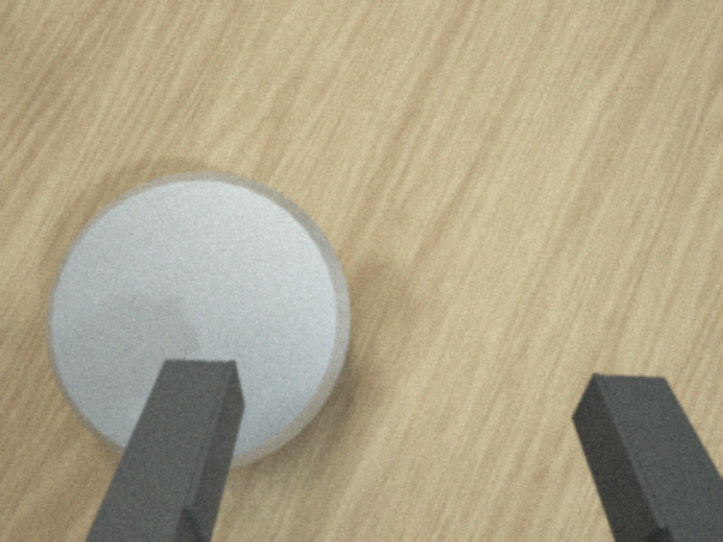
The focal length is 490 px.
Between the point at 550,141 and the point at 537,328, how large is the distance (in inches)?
2.68

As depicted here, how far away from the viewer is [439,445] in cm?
16.7

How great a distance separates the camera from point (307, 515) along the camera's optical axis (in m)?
0.163

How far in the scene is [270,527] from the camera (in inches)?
6.40

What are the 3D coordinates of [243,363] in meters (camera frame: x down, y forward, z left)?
(0.025, 0.133, 0.032)

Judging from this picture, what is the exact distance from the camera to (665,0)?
187 millimetres

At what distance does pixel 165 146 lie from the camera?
0.573 feet

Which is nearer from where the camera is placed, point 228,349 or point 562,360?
point 228,349

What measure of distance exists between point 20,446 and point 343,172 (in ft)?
0.467

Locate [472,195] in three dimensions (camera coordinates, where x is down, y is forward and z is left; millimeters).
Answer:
(-27, 177, -40)

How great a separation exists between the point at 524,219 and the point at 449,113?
47 millimetres

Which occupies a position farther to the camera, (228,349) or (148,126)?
(148,126)

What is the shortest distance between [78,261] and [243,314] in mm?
48

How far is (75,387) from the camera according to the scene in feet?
0.431

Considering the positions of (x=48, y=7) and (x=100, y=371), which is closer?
(x=100, y=371)

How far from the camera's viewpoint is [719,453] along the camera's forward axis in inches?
6.70

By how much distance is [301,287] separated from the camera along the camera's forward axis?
0.136 m
